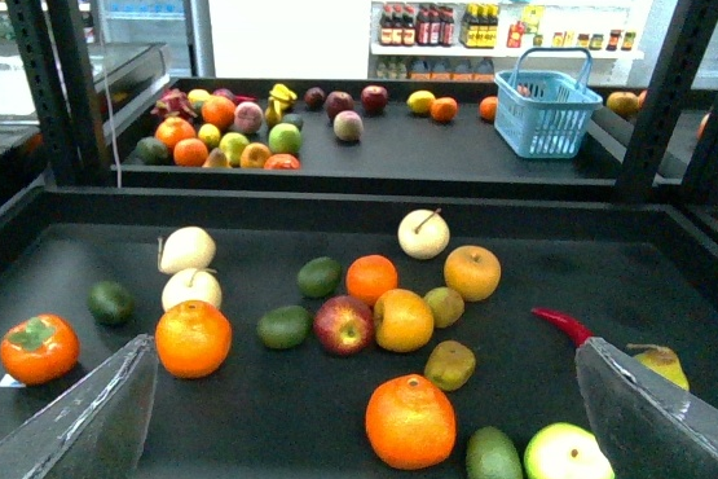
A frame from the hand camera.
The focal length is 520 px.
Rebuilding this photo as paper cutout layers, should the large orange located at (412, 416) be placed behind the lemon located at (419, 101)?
no
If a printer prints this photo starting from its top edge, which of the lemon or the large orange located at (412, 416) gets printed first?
the lemon
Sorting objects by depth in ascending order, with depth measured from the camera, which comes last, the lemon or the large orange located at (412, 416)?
the lemon
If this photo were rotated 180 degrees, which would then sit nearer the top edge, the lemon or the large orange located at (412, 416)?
the large orange
